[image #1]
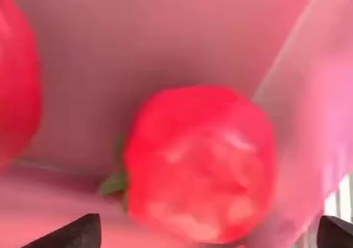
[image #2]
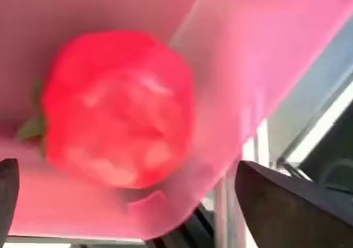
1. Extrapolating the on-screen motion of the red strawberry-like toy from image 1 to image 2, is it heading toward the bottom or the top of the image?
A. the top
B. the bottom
A. the top
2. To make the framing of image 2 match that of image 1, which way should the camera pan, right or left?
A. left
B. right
A. left
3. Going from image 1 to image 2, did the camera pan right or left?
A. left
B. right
B. right
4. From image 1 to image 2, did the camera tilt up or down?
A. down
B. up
A. down
